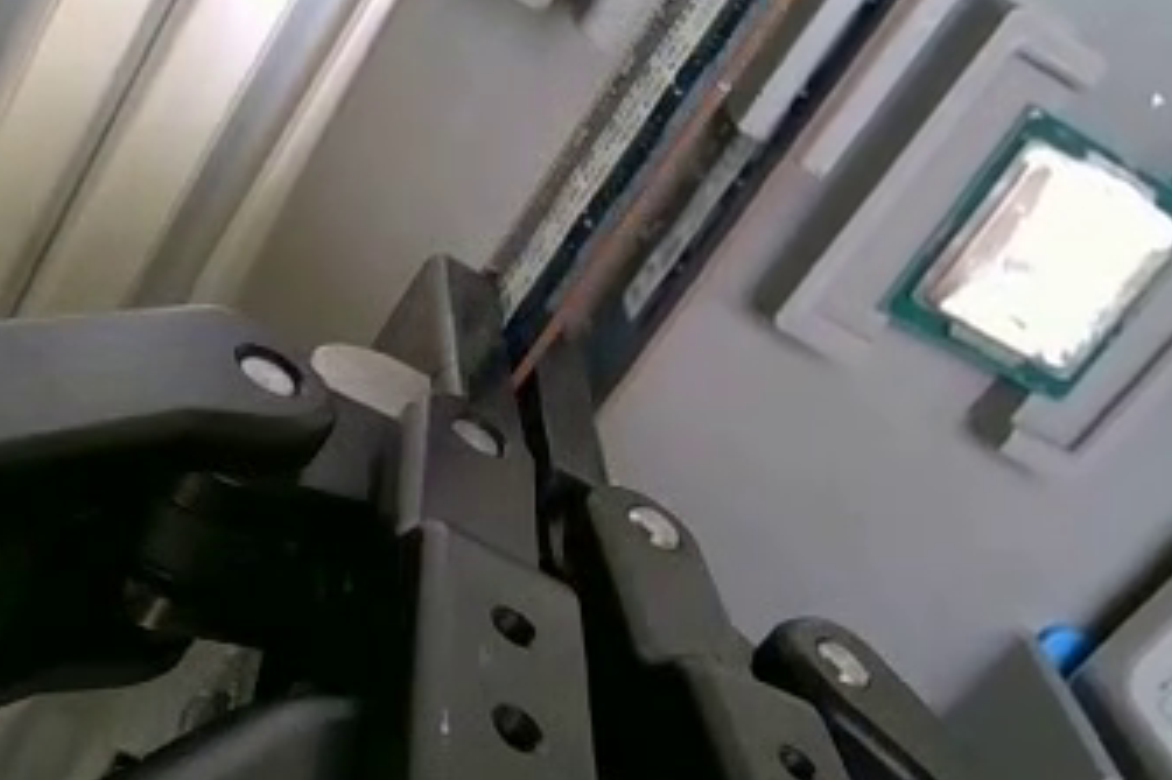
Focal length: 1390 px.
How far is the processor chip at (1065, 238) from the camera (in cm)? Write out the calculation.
Real size ≈ 3.6 cm
Edge pixels: (979, 360), (1121, 160)
Size in the image = √((1121 − 979)² + (360 − 160)²) = 245 px
Depth = focal length × real size ÷ size in the image = 1390 × 3.6 ÷ 245 = 20.4 cm
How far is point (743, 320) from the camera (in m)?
0.227
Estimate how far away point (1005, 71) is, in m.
0.199
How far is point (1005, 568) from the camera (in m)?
0.253
